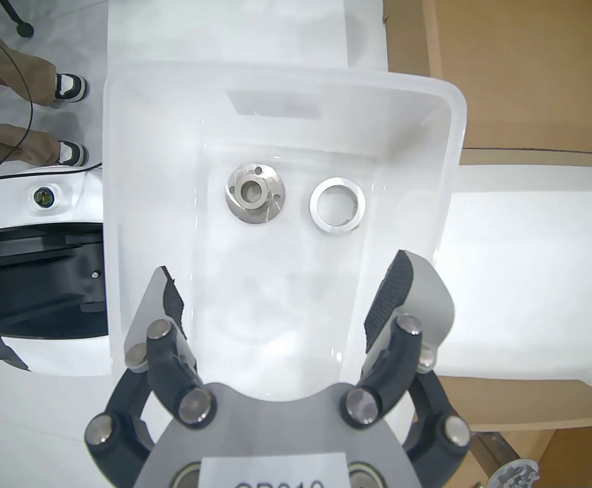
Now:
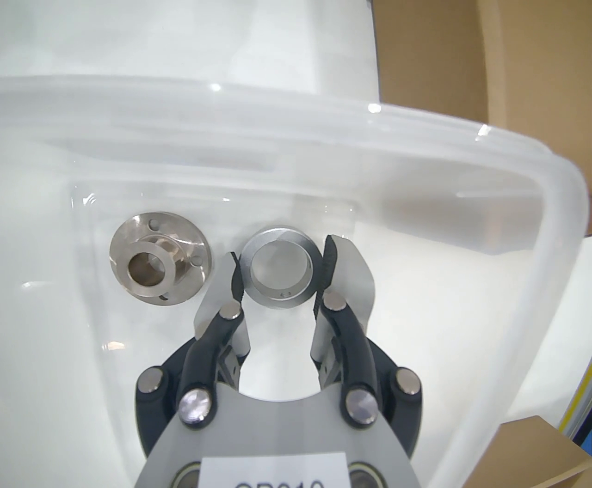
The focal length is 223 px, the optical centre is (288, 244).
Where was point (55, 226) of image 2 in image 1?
[197, 170]
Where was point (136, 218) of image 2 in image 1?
[244, 166]
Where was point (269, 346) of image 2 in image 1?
[324, 261]
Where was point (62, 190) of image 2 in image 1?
[203, 149]
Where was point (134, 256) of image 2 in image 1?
[246, 184]
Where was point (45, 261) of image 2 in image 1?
[187, 192]
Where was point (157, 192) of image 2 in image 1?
[259, 151]
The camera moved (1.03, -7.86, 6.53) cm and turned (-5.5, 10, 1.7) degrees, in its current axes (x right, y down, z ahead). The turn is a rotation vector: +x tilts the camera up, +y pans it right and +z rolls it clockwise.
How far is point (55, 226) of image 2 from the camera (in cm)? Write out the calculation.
Same point in image 1: (197, 170)
Lens distortion: too large to triangulate
Depth ≈ 12.7 cm
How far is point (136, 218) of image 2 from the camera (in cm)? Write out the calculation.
Same point in image 1: (244, 166)
Lens distortion: small
Without the rotation = (244, 166) rotated by (5.5, -10, -1.7) degrees = (196, 138)
Disparity in y = 138 − 218 = -80 px
Pixels from centre = 138 − 244 = -106 px
Depth = (focal length × move down − pixels from centre × move ahead) / disparity = (223 × (-7.86) − (-106) × 6.53) / (-80) = (-1752.78 − (-692.18)) / (-80) = -1060.6 / (-80) = 13.3 cm
